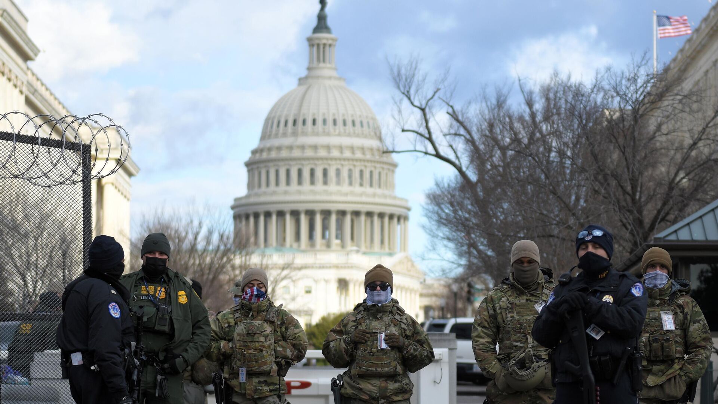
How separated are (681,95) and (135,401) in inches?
771

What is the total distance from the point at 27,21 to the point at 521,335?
160 ft

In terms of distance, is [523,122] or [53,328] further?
[523,122]

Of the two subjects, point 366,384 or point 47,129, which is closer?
point 366,384

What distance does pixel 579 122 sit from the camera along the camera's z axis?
2862cm

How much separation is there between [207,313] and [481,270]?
105 ft

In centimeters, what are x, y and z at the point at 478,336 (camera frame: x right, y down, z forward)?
(92, 103, 933)

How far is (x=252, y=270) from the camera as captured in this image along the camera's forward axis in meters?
10.1

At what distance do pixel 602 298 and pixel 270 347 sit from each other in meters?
3.29

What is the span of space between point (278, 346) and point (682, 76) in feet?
76.4

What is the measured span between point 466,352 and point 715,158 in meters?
6.90

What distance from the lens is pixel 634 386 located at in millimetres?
7828

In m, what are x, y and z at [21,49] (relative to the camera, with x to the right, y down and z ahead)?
(-14.59, -6.57, 52.44)

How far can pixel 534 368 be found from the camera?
30.1 ft

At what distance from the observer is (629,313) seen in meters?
7.69

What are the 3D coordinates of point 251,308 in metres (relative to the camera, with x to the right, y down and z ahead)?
(-0.90, 0.89, 10.20)

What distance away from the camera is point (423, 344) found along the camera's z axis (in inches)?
394

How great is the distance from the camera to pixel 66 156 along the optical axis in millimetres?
11375

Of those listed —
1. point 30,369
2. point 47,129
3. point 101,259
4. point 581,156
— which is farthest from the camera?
point 47,129

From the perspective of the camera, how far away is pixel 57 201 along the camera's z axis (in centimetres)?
1141

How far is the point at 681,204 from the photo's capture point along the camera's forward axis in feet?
88.6

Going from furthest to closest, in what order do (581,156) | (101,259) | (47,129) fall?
(47,129), (581,156), (101,259)
